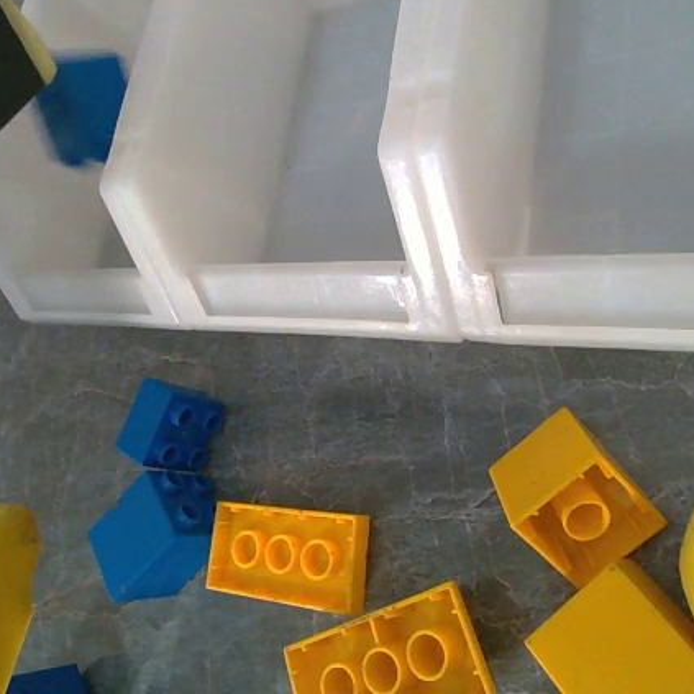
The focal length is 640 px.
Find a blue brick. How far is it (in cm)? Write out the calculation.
Pixel: (150, 542)
Edge pixels: (151, 471), (151, 596)
Span in pixels = 596 - 471 = 125 px
Real span ≈ 5.0 cm
Distance from the camera = focal length × real span / span in pixels = 640 × 5.0 / 125 = 25.6 cm
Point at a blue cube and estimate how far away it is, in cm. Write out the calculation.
Pixel: (81, 104)
Edge pixels: (81, 56), (81, 166)
Span in pixels = 166 - 56 = 110 px
Real span ≈ 4.7 cm
Distance from the camera = focal length × real span / span in pixels = 640 × 4.7 / 110 = 27.3 cm
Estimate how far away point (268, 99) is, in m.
0.294
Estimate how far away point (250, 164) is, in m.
0.283
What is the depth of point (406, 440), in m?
0.232
